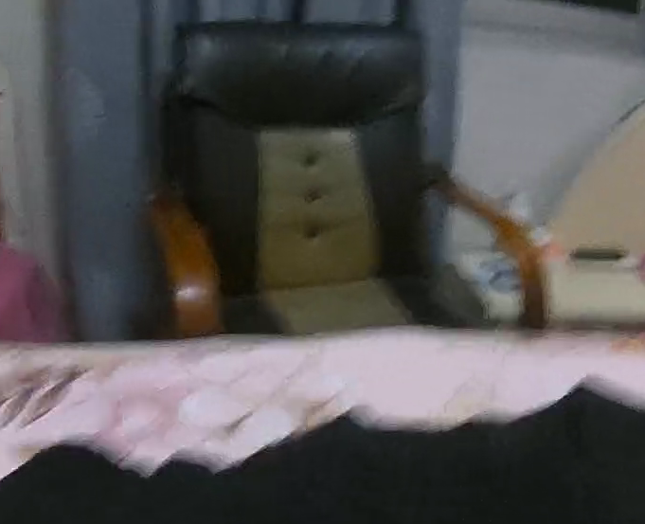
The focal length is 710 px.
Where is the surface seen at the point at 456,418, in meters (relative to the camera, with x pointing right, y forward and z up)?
(0.049, 0.256, -0.057)

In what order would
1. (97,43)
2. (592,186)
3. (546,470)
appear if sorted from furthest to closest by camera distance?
1. (592,186)
2. (97,43)
3. (546,470)

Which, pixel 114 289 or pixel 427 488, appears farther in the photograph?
pixel 114 289

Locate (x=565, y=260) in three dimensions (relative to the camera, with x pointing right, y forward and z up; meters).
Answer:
(0.535, 1.524, 0.018)

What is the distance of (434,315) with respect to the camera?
115.8 cm

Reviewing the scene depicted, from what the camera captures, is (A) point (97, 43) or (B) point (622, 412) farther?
(A) point (97, 43)

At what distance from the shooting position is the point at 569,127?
153.2cm

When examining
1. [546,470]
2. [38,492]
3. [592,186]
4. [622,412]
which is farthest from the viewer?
[592,186]

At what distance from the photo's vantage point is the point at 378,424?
0.248 metres

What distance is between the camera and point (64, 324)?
1.395 metres

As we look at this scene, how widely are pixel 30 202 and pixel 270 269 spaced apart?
1.837 feet

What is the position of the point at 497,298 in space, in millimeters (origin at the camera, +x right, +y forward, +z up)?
(324, 1301, -62)

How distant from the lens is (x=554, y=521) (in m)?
0.192

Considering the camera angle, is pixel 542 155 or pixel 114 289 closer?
pixel 114 289

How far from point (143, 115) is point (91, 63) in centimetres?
14.4

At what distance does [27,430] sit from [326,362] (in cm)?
12.1

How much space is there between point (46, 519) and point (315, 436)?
9.7 cm

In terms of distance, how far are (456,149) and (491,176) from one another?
0.671 feet

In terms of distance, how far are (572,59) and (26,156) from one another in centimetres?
116.6

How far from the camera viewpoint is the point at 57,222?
1.393 m

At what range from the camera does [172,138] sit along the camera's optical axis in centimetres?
119.4

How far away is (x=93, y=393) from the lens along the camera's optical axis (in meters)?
0.261

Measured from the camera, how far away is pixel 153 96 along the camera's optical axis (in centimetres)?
127.6
